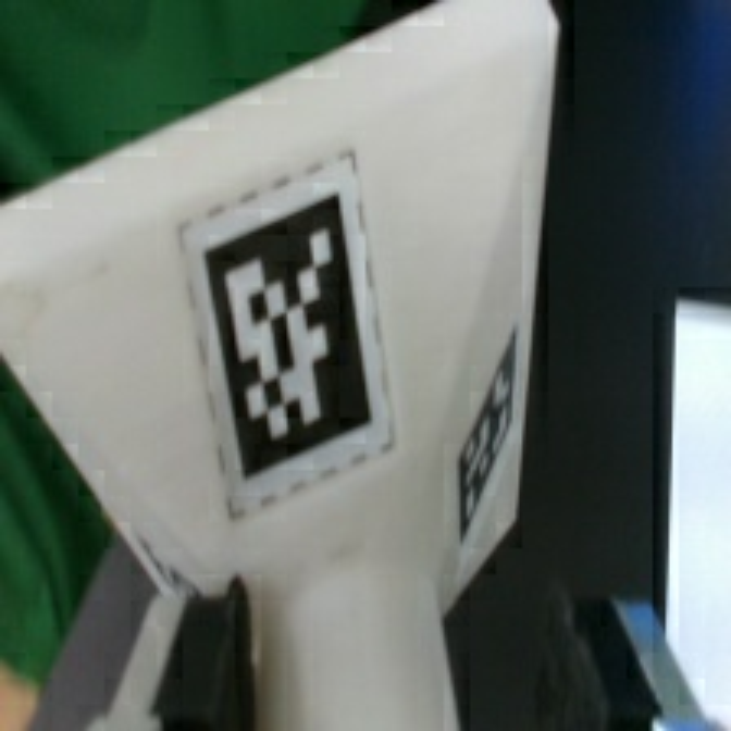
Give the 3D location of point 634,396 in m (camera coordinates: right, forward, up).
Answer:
(0.123, 0.241, -0.010)

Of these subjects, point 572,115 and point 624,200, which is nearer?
point 624,200

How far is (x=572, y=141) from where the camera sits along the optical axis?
0.338 m

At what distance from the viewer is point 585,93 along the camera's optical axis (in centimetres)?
35.6

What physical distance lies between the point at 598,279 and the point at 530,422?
0.069 m

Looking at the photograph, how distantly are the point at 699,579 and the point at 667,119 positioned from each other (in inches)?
7.45

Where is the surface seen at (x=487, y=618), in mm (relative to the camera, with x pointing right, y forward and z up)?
(48, 212, -60)

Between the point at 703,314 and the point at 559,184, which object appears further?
the point at 559,184

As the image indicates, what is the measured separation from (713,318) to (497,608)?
0.450ft

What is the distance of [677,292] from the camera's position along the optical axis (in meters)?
0.262

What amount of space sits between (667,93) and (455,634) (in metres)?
0.253

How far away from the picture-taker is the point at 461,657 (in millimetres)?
208

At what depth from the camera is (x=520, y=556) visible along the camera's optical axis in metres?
0.221

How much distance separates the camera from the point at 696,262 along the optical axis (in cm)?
26.8

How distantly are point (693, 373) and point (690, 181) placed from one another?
0.088 meters

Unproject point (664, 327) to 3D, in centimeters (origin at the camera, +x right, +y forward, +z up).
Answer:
(14.4, 25.4, 0.9)

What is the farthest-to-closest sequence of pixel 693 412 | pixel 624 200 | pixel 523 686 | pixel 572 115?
pixel 572 115 → pixel 624 200 → pixel 693 412 → pixel 523 686

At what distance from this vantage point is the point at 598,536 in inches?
8.49

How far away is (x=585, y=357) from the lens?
0.259 metres

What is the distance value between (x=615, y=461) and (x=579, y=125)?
163mm

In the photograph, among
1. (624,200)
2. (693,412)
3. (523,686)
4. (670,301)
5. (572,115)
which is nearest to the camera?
(523,686)

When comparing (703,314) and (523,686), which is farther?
(703,314)

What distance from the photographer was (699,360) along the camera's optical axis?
0.241 meters
